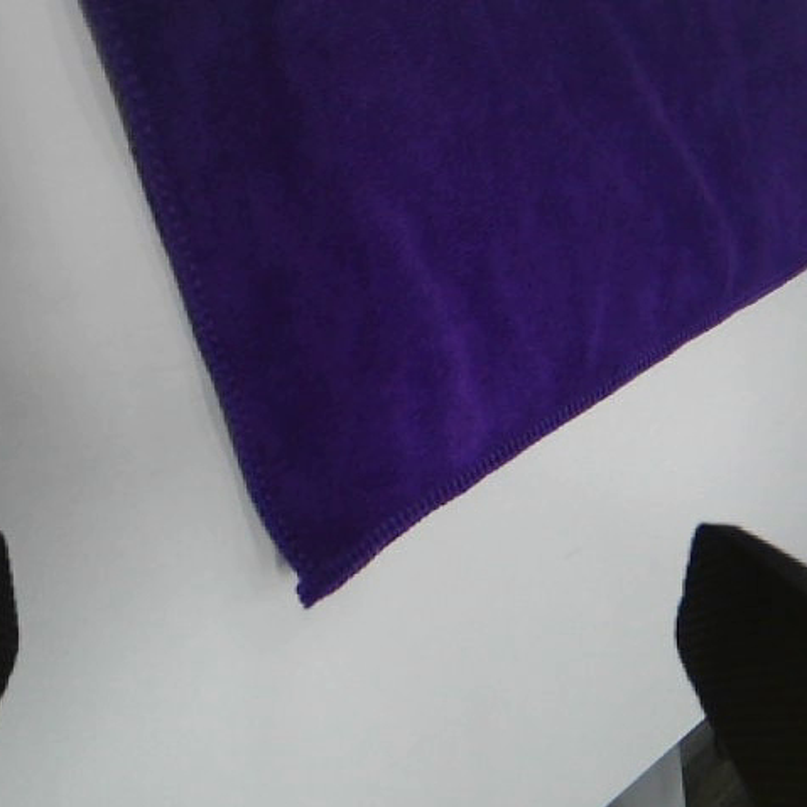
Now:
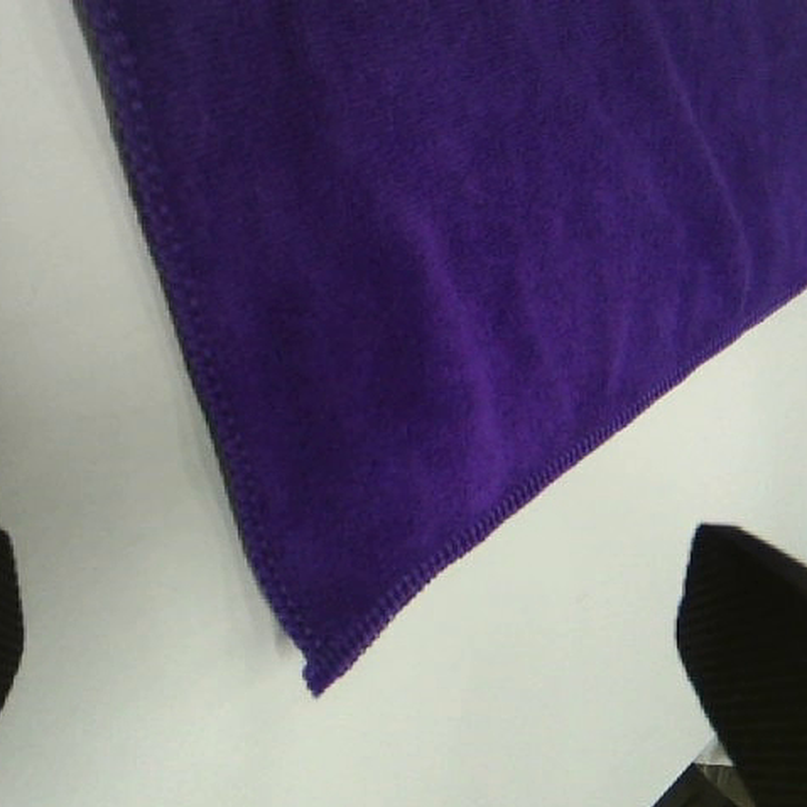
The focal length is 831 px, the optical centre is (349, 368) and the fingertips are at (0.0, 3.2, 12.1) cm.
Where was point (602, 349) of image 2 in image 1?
[579, 326]
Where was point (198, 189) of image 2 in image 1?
[199, 193]
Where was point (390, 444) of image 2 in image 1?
[374, 403]
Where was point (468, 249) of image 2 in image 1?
[441, 237]
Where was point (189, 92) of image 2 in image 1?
[191, 116]
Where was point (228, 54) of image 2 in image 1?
[222, 85]
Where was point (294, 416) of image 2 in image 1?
[286, 376]
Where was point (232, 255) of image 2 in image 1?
[229, 244]
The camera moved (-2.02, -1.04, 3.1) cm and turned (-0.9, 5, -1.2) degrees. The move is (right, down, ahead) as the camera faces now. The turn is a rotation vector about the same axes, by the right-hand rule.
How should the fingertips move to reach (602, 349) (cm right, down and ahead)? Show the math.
Match in image 1: (579, 326)
Lens distortion: small
With the camera's turn undone = (579, 326) rotated by (0.9, -5, 1.2) degrees = (504, 318)
Parallax in x = 504 - 602 = -98 px
Pixels from centre = 504 - 349 = 155 px
Depth = (focal length * move right - pixels from centre * move ahead) / parallax = (831 * (-2.02) - 155 * 3.1) / (-98) = (-1678.62 - 480.5) / (-98) = -2159.12 / (-98) = 22.0 cm
Right of the camera = (x - centre x) * depth / focal length = (602 - 349) * 22.0 / 831 = 6.7 cm
Down from the camera = (y - centre y) * depth / focal length = (349 - 368) * 22.0 / 831 = -0.5 cm
Offset = (right, down, depth) - fingertips = (6.7, -0.5, 22.0) - (0.0, 3.2, 12.1) = (6.7, -3.7, 9.9) cm
If I closed now, would that point be between the fingertips? no
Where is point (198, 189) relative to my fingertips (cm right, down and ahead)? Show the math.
Match in image 1: (199, 193)
Lens distortion: small
With the camera's turn undone = (199, 193) rotated by (0.9, -5, 1.2) degrees = (126, 172)
Parallax in x = 126 - 198 = -72 px
Pixels from centre = 126 - 349 = -223 px
Depth = (focal length * move right - pixels from centre * move ahead) / parallax = (831 * (-2.02) - (-223) * 3.1) / (-72) = (-1678.62 - (-691.3)) / (-72) = -987.32 / (-72) = 13.7 cm
Right of the camera = (x - centre x) * depth / focal length = (198 - 349) * 13.7 / 831 = -2.5 cm
Down from the camera = (y - centre y) * depth / focal length = (189 - 368) * 13.7 / 831 = -3.0 cm
Offset = (right, down, depth) - fingertips = (-2.5, -3.0, 13.7) - (0.0, 3.2, 12.1) = (-2.5, -6.2, 1.6) cm
If I closed now, would that point be between the fingertips? no
